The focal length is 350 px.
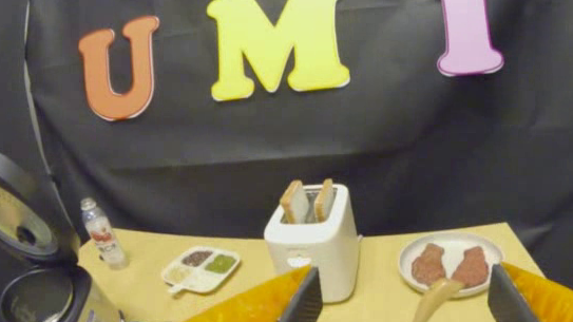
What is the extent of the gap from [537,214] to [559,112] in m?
0.341

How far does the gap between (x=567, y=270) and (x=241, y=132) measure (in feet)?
3.612

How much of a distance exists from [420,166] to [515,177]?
0.267m

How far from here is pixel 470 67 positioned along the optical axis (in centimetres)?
69.1

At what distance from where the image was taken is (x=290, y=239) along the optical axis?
51.9 centimetres

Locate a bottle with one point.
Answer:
(102,234)

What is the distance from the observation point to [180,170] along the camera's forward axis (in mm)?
924

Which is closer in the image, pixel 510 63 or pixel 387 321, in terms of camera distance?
pixel 387 321

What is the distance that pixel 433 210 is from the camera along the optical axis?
82.0cm

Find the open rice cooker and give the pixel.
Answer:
[40,308]

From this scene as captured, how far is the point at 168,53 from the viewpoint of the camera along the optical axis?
0.845 m

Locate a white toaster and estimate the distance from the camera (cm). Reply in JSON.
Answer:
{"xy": [311, 240], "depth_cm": 50.8}

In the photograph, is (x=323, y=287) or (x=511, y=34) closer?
(x=323, y=287)

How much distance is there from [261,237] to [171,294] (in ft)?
1.162

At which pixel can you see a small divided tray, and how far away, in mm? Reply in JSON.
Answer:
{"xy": [203, 269], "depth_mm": 701}

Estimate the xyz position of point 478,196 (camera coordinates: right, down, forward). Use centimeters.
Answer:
(49.4, 11.5, 77.9)

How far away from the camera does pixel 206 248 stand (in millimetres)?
792

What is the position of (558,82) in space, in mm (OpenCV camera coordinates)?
(670, -225, 628)

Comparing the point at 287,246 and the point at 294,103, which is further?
the point at 294,103

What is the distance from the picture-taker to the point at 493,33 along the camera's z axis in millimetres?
652

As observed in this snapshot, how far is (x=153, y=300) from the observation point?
0.623 m
